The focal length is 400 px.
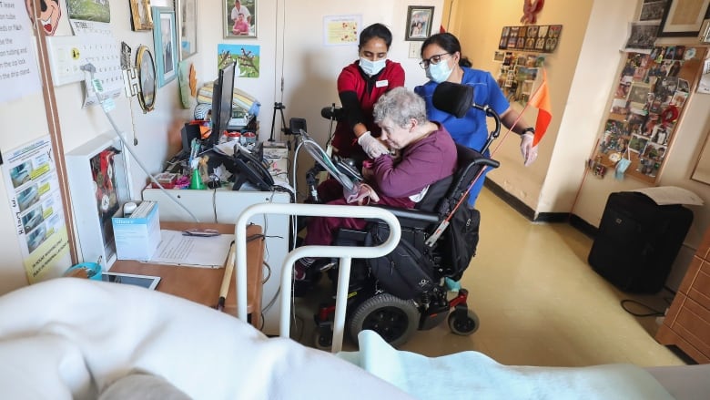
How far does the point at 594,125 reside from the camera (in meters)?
3.20

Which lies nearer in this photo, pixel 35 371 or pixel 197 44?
pixel 35 371

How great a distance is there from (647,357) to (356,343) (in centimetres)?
145

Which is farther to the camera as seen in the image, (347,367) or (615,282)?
(615,282)

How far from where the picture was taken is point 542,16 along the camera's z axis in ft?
11.3

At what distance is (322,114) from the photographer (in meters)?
2.51

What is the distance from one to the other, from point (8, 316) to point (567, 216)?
3776 millimetres

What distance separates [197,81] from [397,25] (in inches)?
56.7

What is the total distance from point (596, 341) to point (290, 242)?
5.54ft

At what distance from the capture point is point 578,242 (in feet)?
10.4

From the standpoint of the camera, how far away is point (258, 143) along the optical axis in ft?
7.68

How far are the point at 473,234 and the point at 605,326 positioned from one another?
41.2 inches

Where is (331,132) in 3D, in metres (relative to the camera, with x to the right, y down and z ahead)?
(-0.18, -0.53, 3.16)

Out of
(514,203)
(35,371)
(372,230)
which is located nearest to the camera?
(35,371)

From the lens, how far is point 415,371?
0.93 meters

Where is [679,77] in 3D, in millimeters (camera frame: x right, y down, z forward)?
(2083, -783, 2557)

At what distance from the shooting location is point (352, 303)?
1.79m

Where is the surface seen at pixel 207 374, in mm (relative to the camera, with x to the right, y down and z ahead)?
(-224, 266, 607)

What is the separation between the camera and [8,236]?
2.61 ft

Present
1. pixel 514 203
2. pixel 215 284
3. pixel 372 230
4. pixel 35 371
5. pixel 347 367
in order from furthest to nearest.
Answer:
pixel 514 203 → pixel 372 230 → pixel 215 284 → pixel 347 367 → pixel 35 371

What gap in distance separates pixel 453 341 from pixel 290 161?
1.52 metres

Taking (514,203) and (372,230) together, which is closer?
(372,230)

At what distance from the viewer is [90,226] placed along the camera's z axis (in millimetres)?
1083
